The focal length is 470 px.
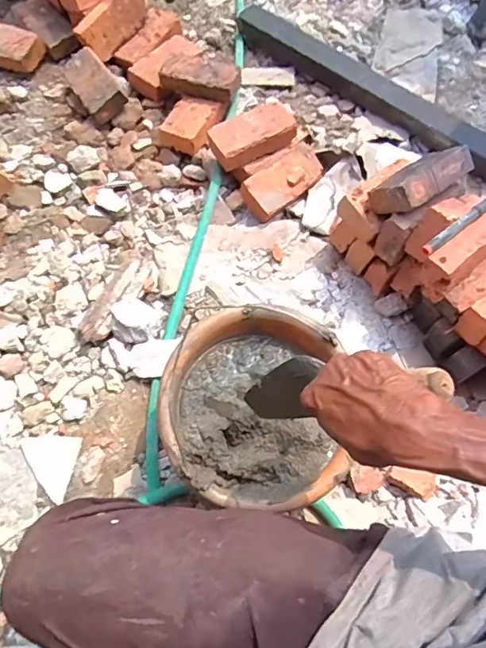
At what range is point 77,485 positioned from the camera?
67.9 centimetres

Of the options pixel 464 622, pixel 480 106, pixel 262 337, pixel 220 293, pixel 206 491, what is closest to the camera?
pixel 464 622

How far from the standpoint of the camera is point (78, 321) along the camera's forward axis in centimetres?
79.6

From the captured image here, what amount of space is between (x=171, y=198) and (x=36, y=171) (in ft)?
0.878

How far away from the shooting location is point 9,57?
1.019m

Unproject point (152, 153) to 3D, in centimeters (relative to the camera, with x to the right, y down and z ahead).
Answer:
(-18.8, -35.2, 97.8)

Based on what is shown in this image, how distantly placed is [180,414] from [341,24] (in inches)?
44.50

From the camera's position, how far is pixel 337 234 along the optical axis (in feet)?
2.774

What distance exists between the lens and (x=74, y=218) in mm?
893

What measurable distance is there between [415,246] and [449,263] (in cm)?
7.6

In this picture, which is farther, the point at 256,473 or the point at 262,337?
the point at 262,337

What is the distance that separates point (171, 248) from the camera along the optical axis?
0.863 meters

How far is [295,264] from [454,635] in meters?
0.607

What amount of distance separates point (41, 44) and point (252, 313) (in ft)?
2.872

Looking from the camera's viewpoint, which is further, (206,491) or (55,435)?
(55,435)

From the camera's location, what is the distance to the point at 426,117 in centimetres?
96.4

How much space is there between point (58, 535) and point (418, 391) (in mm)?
325

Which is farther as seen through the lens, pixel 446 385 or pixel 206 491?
pixel 206 491

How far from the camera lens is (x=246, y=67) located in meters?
1.119

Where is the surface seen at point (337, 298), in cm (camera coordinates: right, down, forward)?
(16.5, -4.4, 82.5)

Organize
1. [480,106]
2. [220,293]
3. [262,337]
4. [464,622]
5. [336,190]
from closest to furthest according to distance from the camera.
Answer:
1. [464,622]
2. [262,337]
3. [220,293]
4. [336,190]
5. [480,106]

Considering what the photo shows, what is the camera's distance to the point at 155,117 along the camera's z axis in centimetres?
101.6

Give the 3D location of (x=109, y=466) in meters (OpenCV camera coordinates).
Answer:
(-0.195, 0.208, 0.690)
